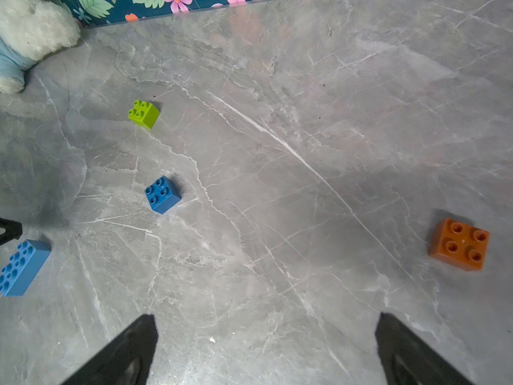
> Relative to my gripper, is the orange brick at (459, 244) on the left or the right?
That's right.
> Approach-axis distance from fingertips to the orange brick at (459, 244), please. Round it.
Close to 4 in.
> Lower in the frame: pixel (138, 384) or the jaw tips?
Pixel (138, 384) is lower in the frame.
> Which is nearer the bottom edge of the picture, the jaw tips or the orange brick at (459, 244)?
The jaw tips are closer to the bottom edge than the orange brick at (459, 244).
